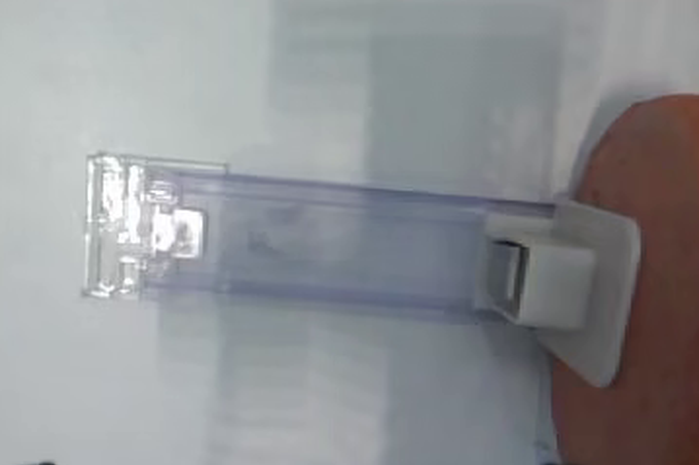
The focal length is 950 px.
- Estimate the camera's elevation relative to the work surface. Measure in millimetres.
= 260
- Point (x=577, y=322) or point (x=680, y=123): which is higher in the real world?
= point (x=680, y=123)
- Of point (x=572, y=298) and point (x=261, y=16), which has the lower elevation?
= point (x=261, y=16)
